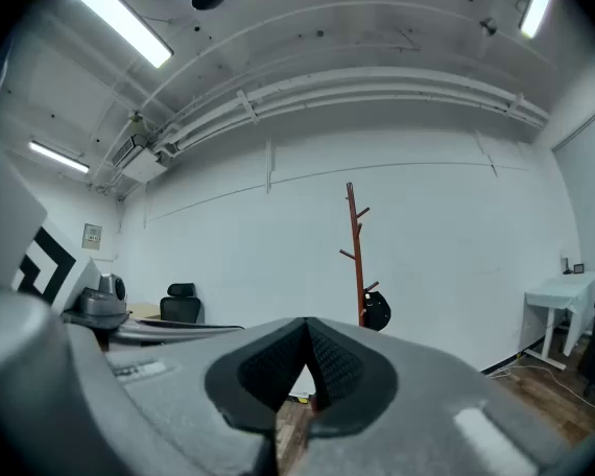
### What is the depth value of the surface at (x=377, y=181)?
1186 mm.

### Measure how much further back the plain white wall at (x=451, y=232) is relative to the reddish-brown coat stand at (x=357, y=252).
239 mm.

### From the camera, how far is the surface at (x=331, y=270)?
1157 mm.

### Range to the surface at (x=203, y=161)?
1840 mm.

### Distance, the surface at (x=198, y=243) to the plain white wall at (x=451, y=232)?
2376 mm.

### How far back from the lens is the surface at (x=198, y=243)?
1564 mm.

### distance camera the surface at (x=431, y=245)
976 mm.

